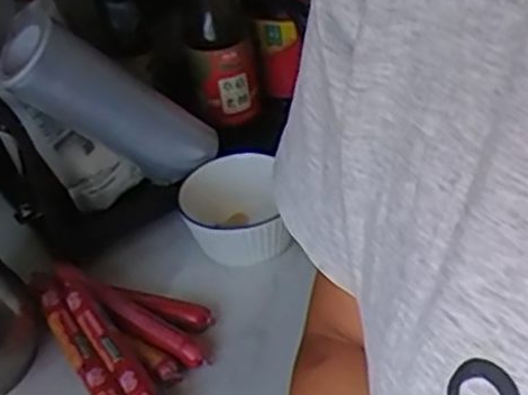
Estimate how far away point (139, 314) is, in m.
0.625
